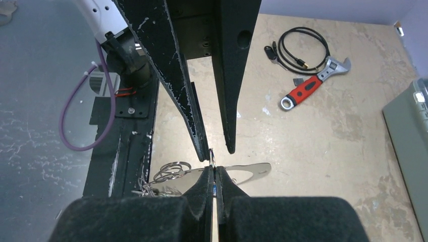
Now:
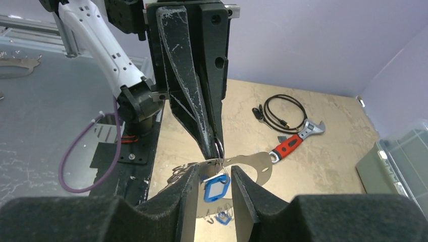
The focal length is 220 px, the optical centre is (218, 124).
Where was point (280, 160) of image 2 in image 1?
[295, 106]
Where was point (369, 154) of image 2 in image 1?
[402, 96]
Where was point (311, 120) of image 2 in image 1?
[334, 57]
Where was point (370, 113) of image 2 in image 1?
[408, 44]
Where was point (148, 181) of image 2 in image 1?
[151, 135]
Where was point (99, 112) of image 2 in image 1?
[91, 62]
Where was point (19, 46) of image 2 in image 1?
out of view
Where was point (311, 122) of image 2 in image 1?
[334, 60]
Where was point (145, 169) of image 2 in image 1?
[147, 123]
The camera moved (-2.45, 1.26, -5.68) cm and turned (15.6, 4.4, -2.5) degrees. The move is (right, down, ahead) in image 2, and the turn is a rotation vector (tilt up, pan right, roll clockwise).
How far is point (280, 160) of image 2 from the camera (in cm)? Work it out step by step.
In image 1: (295, 106)
Lens distortion: small
Without the rotation = (295, 106) rotated by (-15.6, -4.4, 2.5) degrees = (277, 169)
Parallax in y = 169 − 160 = 9 px, too small to triangulate
Depth ≈ 58.1 cm
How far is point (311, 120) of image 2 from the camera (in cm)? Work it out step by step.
In image 1: (334, 57)
Lens distortion: small
Without the rotation = (334, 57) rotated by (-15.6, -4.4, 2.5) degrees = (310, 124)
Parallax in y = 124 − 120 = 4 px, too small to triangulate
Depth ≈ 71.1 cm
